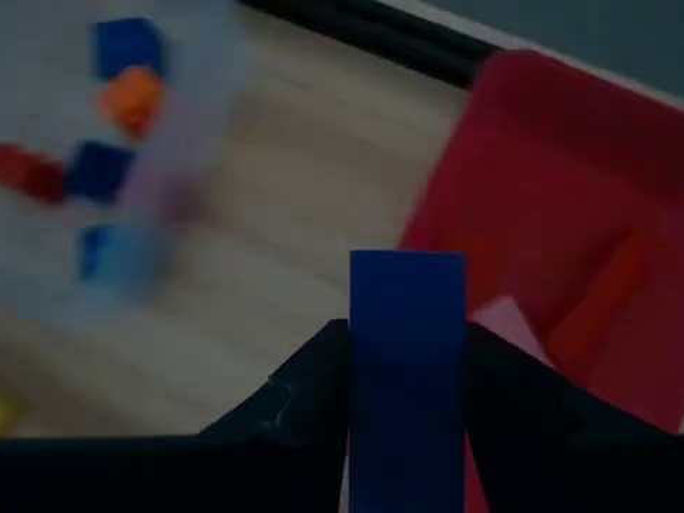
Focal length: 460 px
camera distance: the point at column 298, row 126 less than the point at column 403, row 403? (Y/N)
N
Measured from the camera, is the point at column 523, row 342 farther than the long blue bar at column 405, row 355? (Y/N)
Y
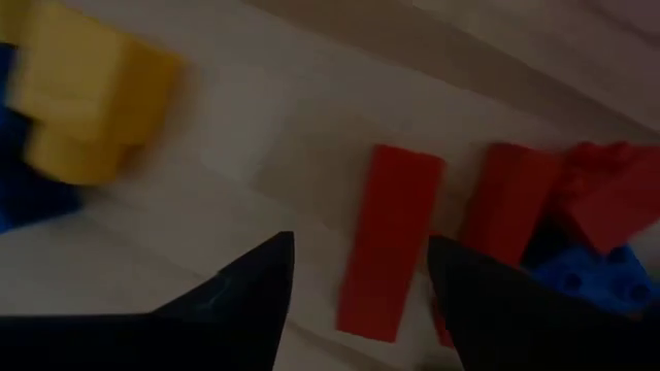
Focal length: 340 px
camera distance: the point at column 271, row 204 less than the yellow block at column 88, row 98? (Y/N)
N
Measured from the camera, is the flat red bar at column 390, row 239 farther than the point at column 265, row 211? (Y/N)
N
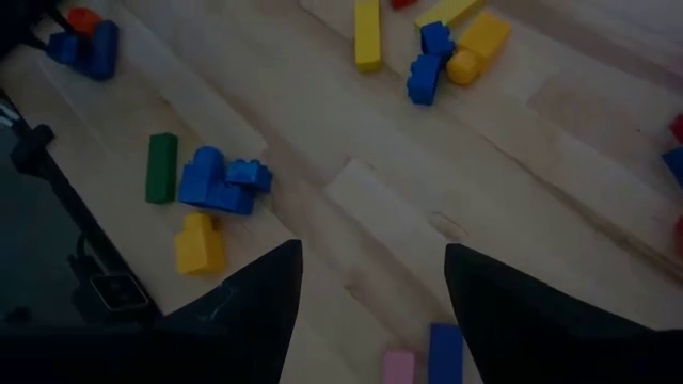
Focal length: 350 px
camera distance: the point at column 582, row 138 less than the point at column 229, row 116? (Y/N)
Y
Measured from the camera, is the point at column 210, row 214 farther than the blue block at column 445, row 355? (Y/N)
Y
